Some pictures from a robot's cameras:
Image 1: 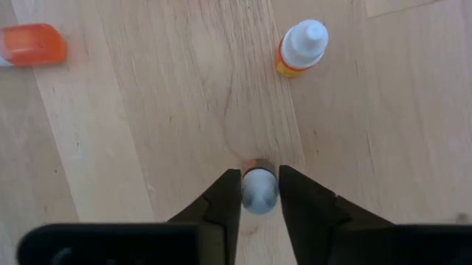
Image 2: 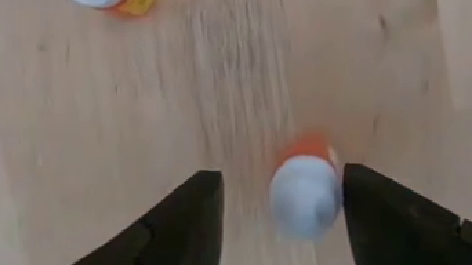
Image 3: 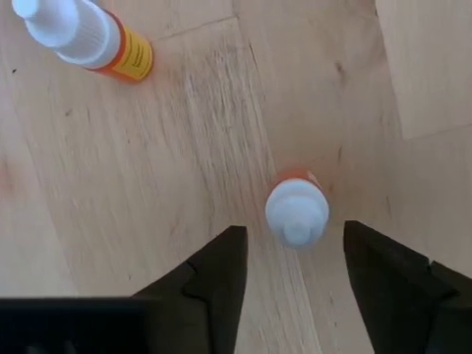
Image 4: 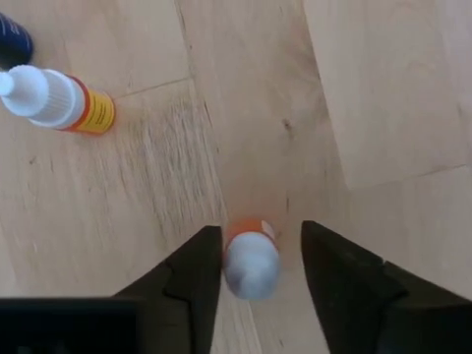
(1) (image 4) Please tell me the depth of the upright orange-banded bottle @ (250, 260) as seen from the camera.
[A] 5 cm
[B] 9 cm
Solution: [B] 9 cm
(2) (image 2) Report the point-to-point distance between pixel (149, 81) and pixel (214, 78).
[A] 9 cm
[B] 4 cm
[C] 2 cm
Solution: [C] 2 cm
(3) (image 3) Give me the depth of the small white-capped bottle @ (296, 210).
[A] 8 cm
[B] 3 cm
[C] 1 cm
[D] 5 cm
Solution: [A] 8 cm
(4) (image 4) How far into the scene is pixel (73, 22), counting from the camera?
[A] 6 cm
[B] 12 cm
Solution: [B] 12 cm
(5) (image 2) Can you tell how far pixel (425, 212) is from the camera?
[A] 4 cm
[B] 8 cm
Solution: [B] 8 cm
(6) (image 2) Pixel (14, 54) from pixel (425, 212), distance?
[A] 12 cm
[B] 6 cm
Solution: [A] 12 cm
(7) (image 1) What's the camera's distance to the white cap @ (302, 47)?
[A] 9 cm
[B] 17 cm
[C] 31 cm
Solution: [A] 9 cm
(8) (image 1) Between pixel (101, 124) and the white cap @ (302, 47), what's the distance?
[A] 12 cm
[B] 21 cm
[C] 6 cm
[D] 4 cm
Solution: [A] 12 cm
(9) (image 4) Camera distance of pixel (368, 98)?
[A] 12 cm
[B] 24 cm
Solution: [A] 12 cm
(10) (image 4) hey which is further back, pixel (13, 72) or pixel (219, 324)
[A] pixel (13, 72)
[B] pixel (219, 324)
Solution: [B] pixel (219, 324)
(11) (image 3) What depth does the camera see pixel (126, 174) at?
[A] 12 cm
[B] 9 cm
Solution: [A] 12 cm
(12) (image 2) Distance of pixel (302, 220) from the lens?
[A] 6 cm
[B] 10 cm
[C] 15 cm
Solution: [B] 10 cm
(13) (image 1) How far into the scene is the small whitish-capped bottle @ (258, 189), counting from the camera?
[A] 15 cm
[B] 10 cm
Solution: [B] 10 cm
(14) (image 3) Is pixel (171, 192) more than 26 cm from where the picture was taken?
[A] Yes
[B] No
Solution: [B] No
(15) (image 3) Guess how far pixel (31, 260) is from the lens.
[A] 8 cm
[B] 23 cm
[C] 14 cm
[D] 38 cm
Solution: [C] 14 cm
